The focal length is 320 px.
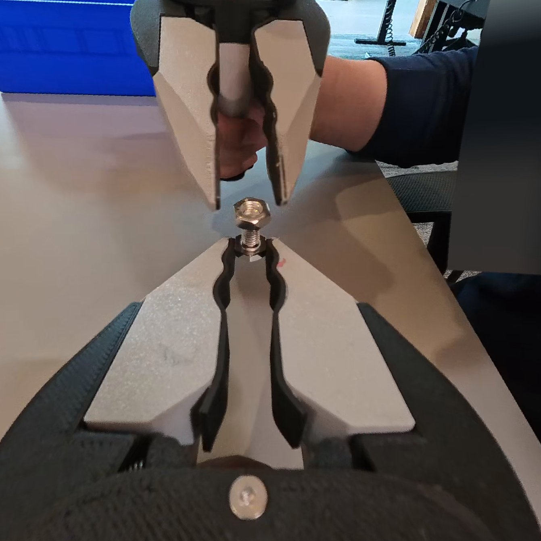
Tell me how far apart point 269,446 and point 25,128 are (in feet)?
1.411

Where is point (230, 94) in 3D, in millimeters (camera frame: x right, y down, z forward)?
(-23, -102, 189)

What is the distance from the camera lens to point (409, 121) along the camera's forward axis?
302 mm

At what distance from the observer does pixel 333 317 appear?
0.299ft

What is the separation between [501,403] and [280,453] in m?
0.128

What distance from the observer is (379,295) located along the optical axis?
9.28 inches

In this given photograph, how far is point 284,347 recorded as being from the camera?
0.081 meters

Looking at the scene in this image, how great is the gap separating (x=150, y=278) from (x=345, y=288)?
0.140 m

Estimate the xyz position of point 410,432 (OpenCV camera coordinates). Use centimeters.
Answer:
(2.7, 3.1, 6.5)

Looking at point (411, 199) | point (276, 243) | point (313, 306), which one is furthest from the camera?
point (411, 199)

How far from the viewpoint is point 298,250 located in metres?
0.261

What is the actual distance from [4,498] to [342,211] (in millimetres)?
286

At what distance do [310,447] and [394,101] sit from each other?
306 mm

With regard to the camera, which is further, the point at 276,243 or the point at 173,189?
the point at 173,189

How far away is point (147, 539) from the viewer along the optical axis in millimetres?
44

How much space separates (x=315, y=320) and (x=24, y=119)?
0.464 meters

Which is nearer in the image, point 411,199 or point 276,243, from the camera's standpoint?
point 276,243

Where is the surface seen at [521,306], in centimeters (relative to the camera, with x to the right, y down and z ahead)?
(19.1, 2.7, 25.9)

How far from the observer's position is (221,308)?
0.357ft

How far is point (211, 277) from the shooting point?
10.4cm

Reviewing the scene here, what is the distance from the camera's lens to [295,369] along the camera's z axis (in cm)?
7.5

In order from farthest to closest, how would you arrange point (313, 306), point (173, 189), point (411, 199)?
1. point (411, 199)
2. point (173, 189)
3. point (313, 306)
